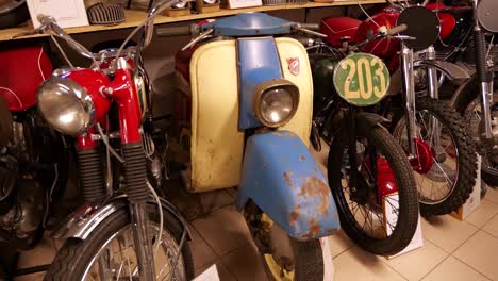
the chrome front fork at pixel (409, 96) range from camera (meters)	2.06
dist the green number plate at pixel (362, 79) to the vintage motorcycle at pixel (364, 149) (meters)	0.33
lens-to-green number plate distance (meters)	1.90
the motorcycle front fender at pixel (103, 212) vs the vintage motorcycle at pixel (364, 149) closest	motorcycle front fender
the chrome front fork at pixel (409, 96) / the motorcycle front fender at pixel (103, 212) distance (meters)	1.37
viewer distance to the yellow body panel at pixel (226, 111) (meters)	1.87
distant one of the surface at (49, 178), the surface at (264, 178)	surface at (49, 178)
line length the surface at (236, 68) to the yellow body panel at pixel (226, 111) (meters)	0.17
